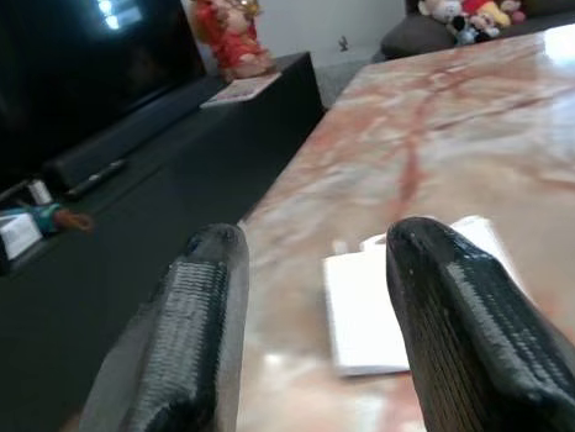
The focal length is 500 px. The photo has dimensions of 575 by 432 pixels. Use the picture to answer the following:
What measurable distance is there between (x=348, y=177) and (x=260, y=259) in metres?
0.148

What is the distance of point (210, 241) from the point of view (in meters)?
0.083

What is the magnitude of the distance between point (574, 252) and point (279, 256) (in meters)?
0.210

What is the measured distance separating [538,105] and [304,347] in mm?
398

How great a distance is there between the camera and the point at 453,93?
0.649 meters

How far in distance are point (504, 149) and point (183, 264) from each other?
456 millimetres

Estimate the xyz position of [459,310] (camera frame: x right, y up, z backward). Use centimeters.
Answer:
(2.3, -1.2, -6.8)

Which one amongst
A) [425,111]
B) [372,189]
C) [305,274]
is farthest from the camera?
[425,111]

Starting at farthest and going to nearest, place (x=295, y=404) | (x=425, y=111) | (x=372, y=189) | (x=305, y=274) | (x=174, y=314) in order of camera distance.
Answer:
(x=425, y=111)
(x=372, y=189)
(x=305, y=274)
(x=295, y=404)
(x=174, y=314)

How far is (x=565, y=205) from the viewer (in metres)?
0.364

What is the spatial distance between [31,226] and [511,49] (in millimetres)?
917

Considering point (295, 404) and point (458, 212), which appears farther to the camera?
point (458, 212)

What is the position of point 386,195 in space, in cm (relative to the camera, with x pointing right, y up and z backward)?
(8.9, 1.9, -45.3)

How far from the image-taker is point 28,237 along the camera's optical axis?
977mm

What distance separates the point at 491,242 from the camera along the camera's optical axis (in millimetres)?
302

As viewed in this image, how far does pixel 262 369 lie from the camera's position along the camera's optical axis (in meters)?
0.302

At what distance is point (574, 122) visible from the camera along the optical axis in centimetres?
47.8

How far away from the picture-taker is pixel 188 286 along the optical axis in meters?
0.069

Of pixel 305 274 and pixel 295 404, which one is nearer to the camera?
pixel 295 404

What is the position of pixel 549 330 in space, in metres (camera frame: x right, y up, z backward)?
(0.032, -0.014, -0.062)

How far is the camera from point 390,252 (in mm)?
100

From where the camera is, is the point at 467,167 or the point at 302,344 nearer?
the point at 302,344

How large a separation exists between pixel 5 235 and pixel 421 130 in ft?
2.574
